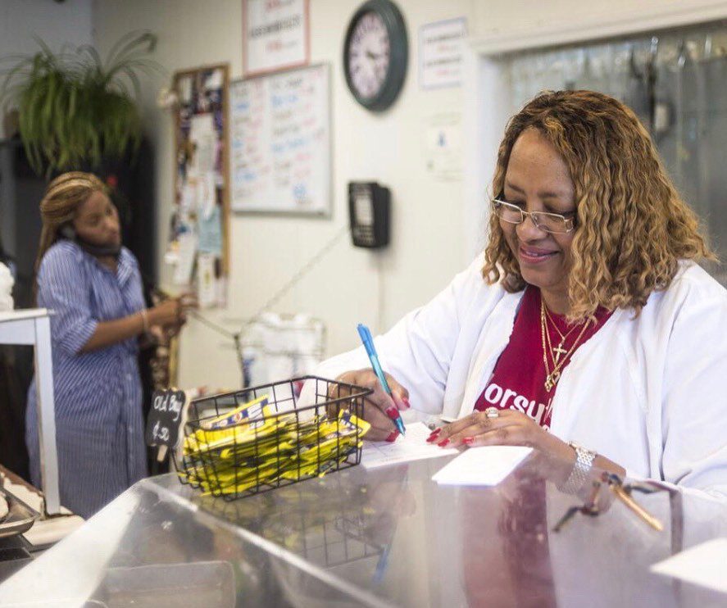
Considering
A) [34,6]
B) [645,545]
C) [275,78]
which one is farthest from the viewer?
[34,6]

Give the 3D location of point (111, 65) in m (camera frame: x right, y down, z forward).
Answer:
(-1.45, -1.37, 5.27)

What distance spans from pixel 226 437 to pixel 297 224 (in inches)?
121

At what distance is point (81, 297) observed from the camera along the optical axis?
3.24 meters

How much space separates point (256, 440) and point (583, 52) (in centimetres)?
224

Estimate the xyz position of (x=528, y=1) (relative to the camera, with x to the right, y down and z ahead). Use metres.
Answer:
(0.53, -0.98, 2.96)

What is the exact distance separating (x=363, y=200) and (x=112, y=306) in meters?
1.04

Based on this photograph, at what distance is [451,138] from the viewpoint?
333 cm

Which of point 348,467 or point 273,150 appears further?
point 273,150

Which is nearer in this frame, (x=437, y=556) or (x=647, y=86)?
(x=437, y=556)

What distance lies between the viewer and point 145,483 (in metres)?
1.21

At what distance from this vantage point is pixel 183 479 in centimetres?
117

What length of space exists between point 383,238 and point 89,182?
44.3 inches

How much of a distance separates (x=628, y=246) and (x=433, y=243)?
1908 millimetres

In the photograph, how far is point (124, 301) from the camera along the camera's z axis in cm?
343

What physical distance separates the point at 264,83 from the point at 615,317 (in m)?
3.00

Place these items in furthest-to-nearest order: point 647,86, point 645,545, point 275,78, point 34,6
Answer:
1. point 34,6
2. point 275,78
3. point 647,86
4. point 645,545

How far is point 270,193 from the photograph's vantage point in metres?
4.25

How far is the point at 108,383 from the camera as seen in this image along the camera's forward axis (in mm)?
3305

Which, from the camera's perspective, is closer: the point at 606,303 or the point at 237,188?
the point at 606,303

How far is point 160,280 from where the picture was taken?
5113mm

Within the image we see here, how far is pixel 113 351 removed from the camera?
11.0ft

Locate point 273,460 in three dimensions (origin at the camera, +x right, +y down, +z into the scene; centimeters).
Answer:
(-11, 19, 114)
